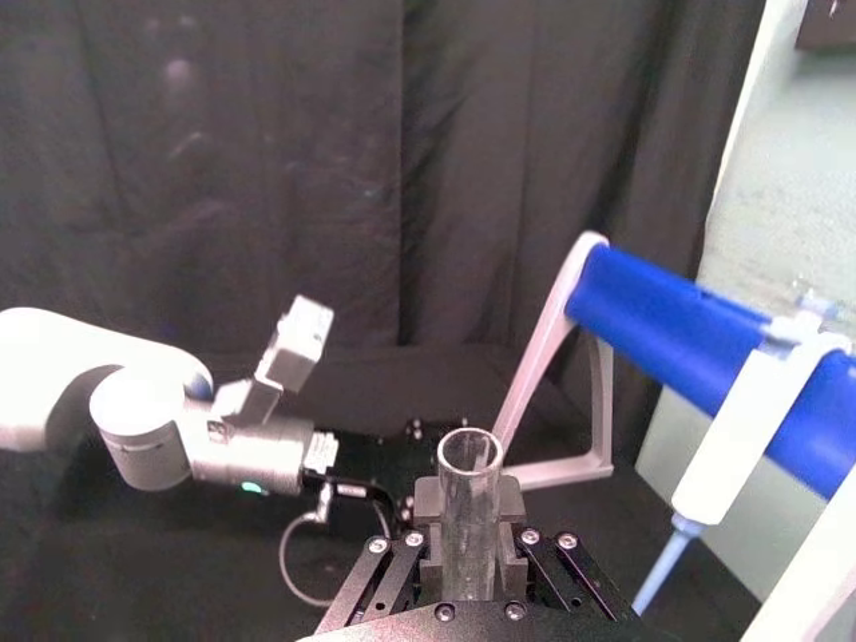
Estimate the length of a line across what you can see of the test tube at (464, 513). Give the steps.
Physical size ≈ 1.5 cm
Opposite edges: (442, 513), (498, 513)
Size in the image = 498 − 442 = 56 px
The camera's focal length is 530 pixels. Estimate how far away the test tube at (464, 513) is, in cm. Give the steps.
Distance = focal length × physical size ÷ size in the image = 530 × 1.5 ÷ 56 = 14.2 cm
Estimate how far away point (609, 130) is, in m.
0.779
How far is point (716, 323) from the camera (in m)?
0.341
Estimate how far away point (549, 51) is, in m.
0.722
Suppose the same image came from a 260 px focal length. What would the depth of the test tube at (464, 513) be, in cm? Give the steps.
Distance = focal length × physical size ÷ size in the image = 260 × 1.5 ÷ 56 = 7.0 cm
